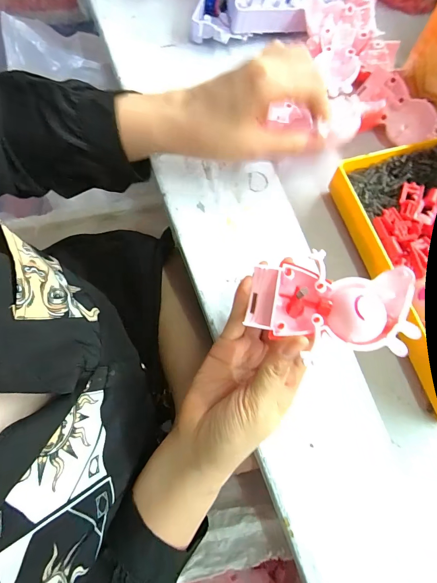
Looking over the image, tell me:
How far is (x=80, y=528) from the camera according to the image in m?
0.199

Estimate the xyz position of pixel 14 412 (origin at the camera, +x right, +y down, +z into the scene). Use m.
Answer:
(-0.131, 0.078, 0.194)

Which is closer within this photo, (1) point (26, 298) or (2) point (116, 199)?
(1) point (26, 298)

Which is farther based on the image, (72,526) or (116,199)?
(116,199)

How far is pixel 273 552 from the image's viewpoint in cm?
29.3

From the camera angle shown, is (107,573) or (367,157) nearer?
(107,573)

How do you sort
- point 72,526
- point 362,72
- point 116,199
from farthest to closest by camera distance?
point 116,199 → point 362,72 → point 72,526

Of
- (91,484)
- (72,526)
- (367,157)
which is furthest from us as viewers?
(367,157)

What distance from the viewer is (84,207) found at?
659 mm

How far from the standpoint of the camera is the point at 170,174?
1.028 feet

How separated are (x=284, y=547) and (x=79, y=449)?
0.740ft

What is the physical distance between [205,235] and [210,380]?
0.457 feet

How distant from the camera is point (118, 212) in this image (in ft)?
2.226

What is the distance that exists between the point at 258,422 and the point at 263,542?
0.659ft

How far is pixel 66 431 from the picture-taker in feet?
0.707

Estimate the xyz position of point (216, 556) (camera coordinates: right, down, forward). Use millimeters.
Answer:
(-2, 268, 306)

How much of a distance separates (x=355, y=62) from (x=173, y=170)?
221 mm

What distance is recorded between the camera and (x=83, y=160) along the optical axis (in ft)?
0.952

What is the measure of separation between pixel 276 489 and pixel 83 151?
0.334 meters

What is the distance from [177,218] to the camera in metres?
0.302

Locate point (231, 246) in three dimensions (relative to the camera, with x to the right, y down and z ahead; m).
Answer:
(0.012, -0.044, 0.294)

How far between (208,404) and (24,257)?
0.178m

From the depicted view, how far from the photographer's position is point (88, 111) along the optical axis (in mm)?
265
